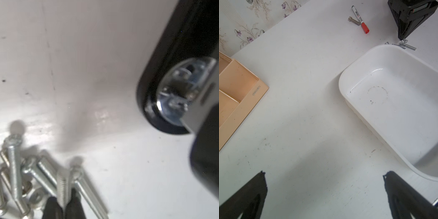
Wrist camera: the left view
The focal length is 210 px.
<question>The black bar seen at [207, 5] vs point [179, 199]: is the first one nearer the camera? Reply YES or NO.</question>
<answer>YES</answer>
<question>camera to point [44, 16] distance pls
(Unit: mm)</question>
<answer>78 millimeters</answer>
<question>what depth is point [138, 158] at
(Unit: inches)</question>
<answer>4.7 inches</answer>
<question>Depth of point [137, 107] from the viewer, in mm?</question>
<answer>105 millimeters</answer>
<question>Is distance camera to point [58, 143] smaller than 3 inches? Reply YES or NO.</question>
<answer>NO</answer>
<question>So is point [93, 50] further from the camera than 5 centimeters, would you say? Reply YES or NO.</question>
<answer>YES</answer>
